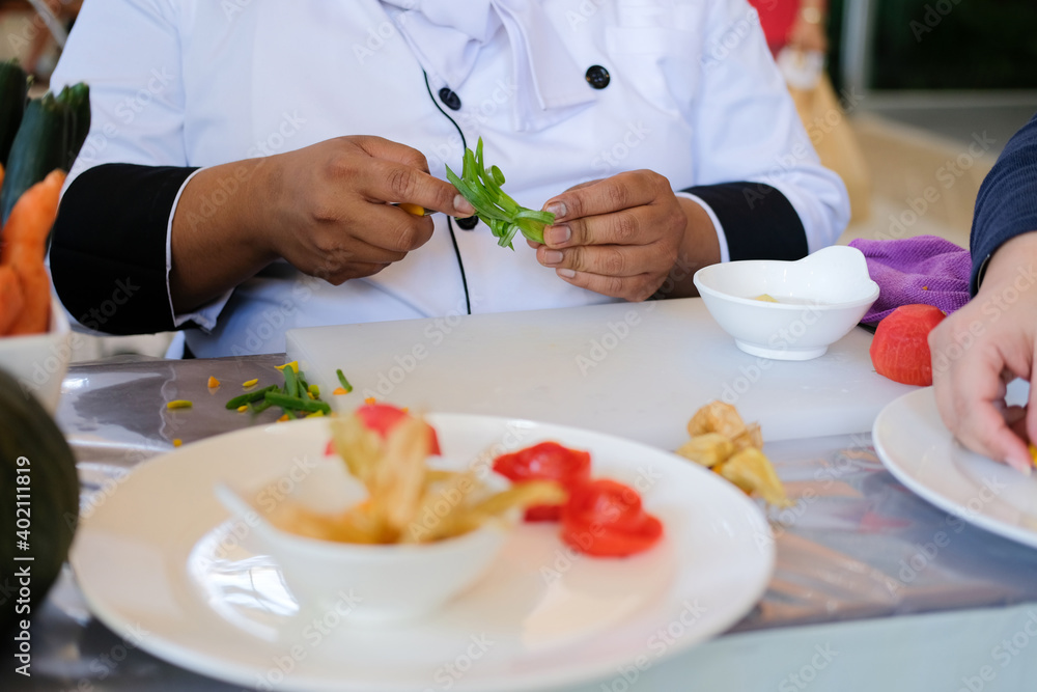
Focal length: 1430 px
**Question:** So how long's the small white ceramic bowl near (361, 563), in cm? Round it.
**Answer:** About 11 centimeters.

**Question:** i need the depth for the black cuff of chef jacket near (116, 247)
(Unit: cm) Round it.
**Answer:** About 101 centimeters.

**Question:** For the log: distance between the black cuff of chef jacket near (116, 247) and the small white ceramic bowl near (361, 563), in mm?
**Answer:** About 525 millimeters.

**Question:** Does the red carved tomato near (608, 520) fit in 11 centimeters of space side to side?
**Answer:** Yes.

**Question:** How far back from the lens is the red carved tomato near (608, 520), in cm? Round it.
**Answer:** About 63 centimeters.

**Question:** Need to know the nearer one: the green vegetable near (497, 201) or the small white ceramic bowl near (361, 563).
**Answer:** The small white ceramic bowl.

